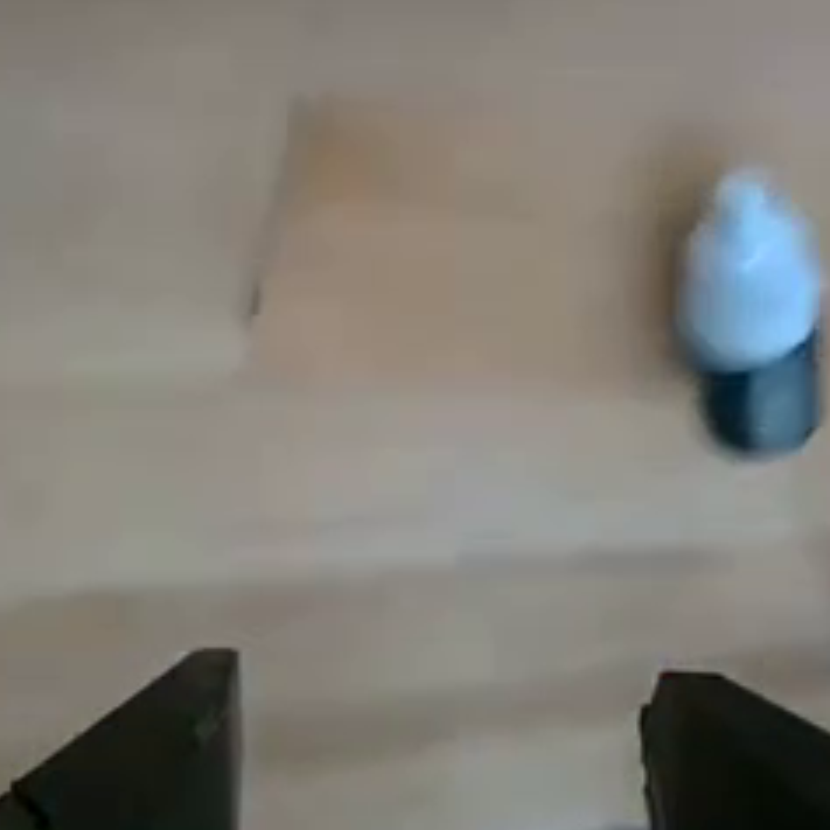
I'd like to know the width of the bottle seen at (751, 288). Use cm.
Answer: 1.8
